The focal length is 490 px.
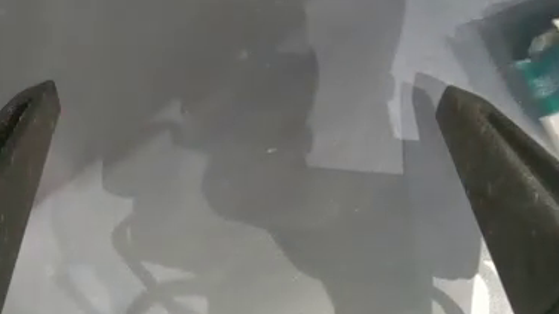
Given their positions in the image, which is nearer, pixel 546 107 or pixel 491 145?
pixel 491 145

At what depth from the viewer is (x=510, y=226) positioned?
0.103 metres

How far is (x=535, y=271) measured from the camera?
96 millimetres

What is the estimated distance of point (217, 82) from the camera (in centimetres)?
17.7

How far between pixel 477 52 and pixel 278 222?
8.2cm

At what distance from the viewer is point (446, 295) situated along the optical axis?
0.153m

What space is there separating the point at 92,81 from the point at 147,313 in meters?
0.095

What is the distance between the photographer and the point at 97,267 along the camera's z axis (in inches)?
7.30

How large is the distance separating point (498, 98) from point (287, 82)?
0.213 feet

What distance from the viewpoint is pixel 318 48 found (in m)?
0.168

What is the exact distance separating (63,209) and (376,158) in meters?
0.126

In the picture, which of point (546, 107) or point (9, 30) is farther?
point (9, 30)

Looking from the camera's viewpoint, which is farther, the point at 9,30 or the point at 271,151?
the point at 9,30

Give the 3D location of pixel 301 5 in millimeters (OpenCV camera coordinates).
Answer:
(7, -54, 171)

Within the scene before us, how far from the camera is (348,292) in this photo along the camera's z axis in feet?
0.527

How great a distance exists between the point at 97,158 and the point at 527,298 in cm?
15.1

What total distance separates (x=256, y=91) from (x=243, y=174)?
3.0 cm

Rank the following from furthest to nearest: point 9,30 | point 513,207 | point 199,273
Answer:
point 9,30 → point 199,273 → point 513,207

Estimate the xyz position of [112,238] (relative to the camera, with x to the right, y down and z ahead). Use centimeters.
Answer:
(-6.6, 3.2, 18.5)

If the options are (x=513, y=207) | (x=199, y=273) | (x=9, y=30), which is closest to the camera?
(x=513, y=207)

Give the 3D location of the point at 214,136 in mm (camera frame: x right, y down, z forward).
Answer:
(-24, -8, 176)

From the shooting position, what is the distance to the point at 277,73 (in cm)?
17.1

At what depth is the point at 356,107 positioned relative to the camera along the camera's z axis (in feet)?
0.537
